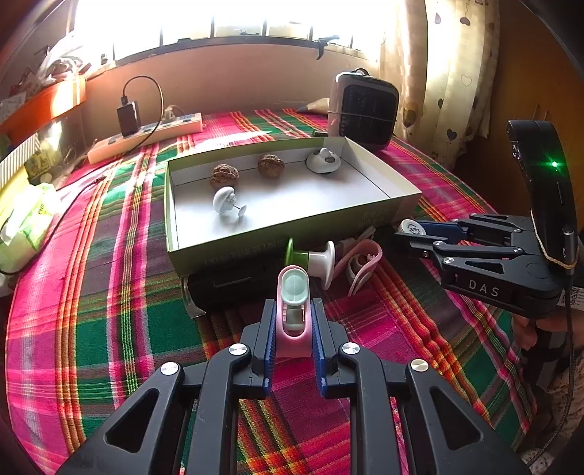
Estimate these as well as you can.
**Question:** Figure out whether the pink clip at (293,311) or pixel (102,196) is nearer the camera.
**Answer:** the pink clip at (293,311)

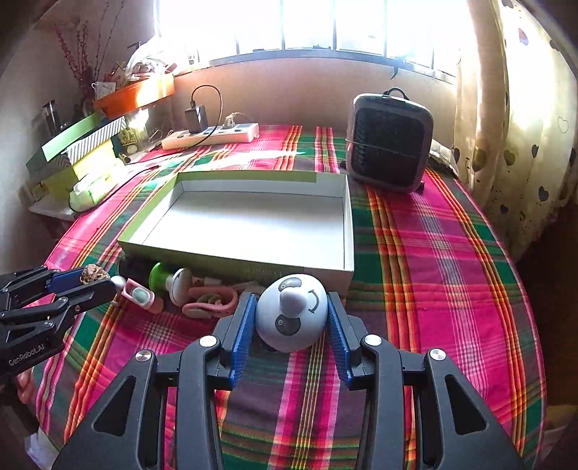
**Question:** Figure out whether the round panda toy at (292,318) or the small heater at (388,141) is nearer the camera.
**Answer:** the round panda toy

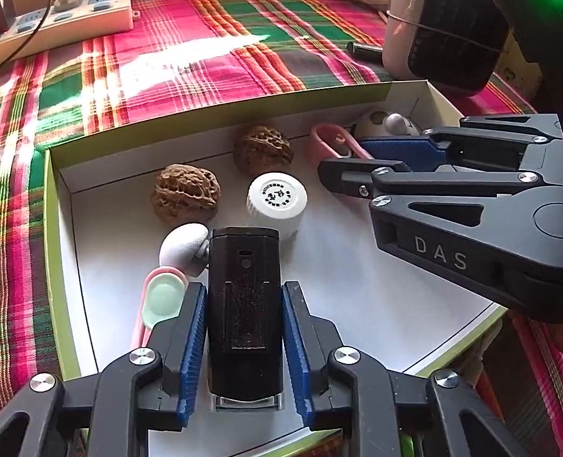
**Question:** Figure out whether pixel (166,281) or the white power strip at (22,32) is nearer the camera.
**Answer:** pixel (166,281)

